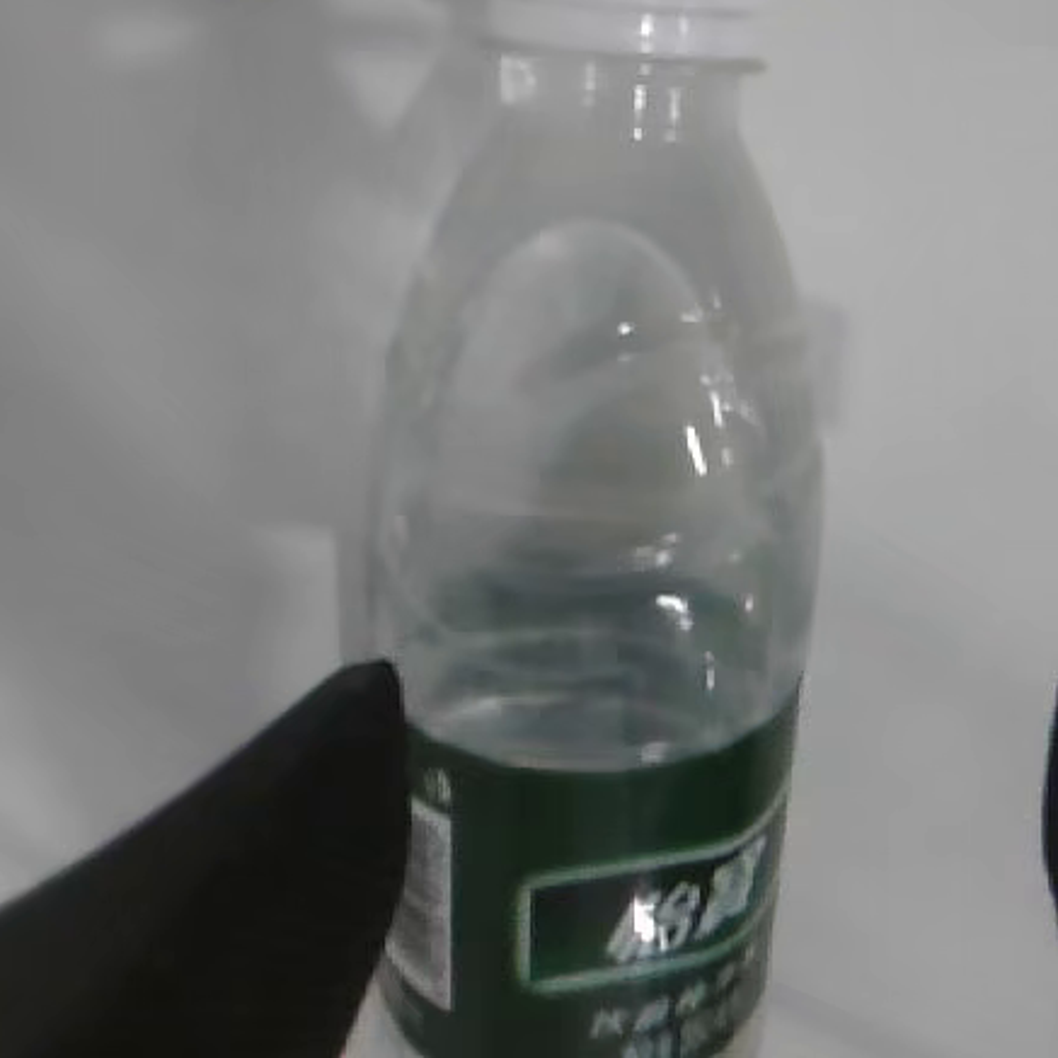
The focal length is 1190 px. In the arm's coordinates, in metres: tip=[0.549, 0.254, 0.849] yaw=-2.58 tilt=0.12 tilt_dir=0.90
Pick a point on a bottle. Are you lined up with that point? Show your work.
Bottle: pixel (601, 458)
Going straight down, the gripper lands at: (768, 482)
Error right in the picture: about -0.025 m
Error up in the picture: about 0.003 m
Picture right, in the arm's axes = (cos(yaw), sin(yaw)) = (cos(-2.58), sin(-2.58)) = (-0.846, -0.533)
Picture up, in the arm's axes = (-sin(yaw), cos(yaw)) = (0.533, -0.846)
Move = error right * picture right + error up * picture up = -0.025 * (-0.846, -0.533) + 0.003 * (0.533, -0.846) = (0.023, 0.011) m
Goal = tip + move = (0.549, 0.254) + (0.023, 0.011) = (0.572, 0.265) m
Length of the move = sqrt(0.023^2 + 0.011^2) = 0.025 m
Lined up (within 0.02 m)? 0.025 >= 0.02, so no
